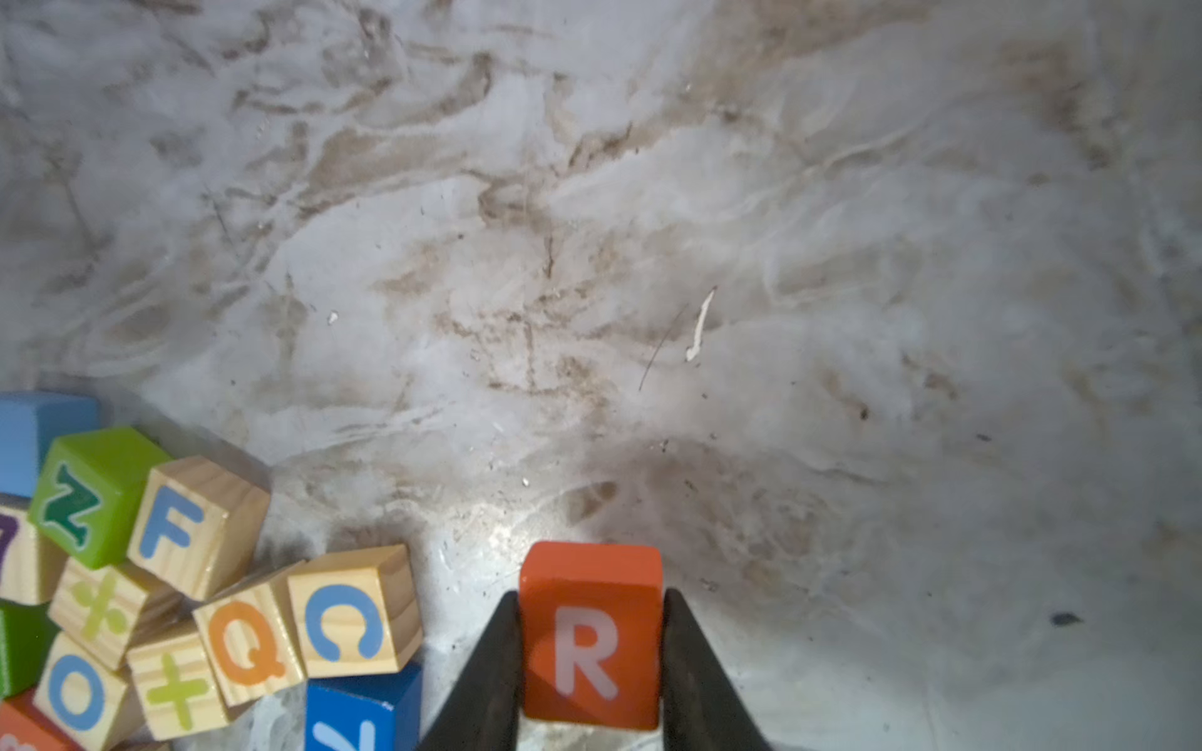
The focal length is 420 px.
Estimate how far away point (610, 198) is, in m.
0.115
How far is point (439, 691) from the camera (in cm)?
13.1
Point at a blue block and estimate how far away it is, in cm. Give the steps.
Pixel: (365, 710)
Opposite edges: (307, 706), (420, 706)
Size in pixels = 420 − 307 = 113 px
Real size ≈ 3.2 cm
Depth = focal length × real size ÷ size in pixels = 420 × 3.2 ÷ 113 = 11.9 cm
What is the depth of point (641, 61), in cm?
11.2
